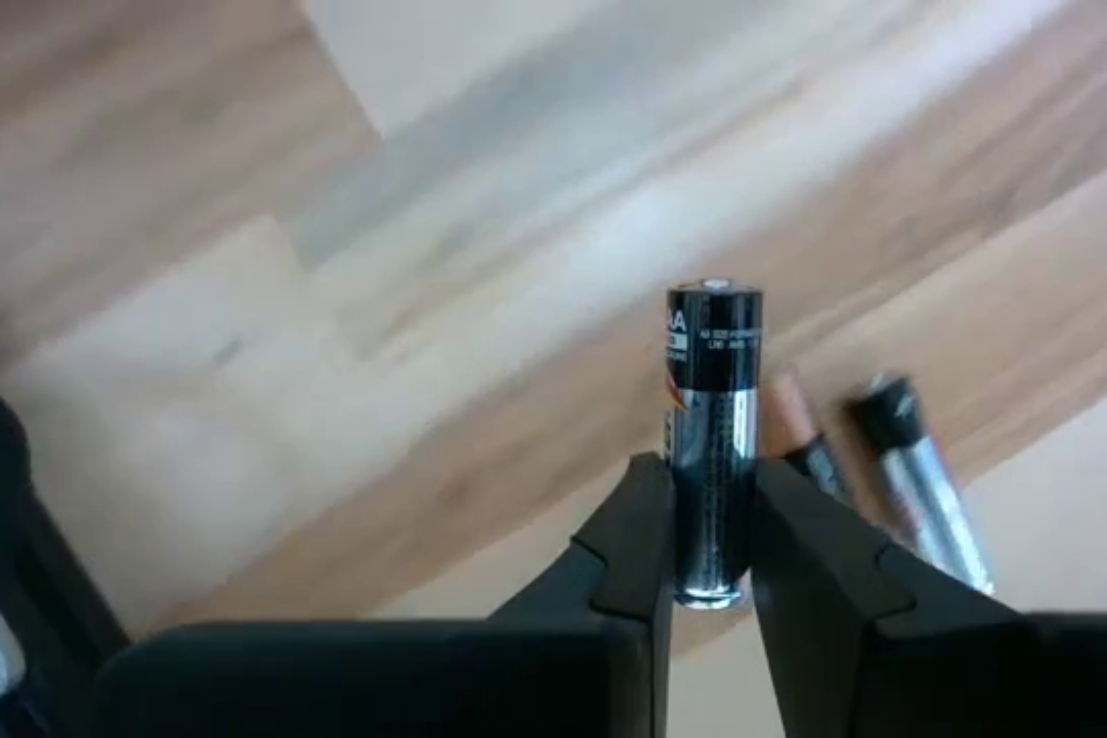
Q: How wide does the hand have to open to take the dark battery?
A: Roughly 1.3 cm
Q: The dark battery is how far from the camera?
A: Roughly 9.3 cm
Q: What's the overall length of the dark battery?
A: Roughly 4.6 cm
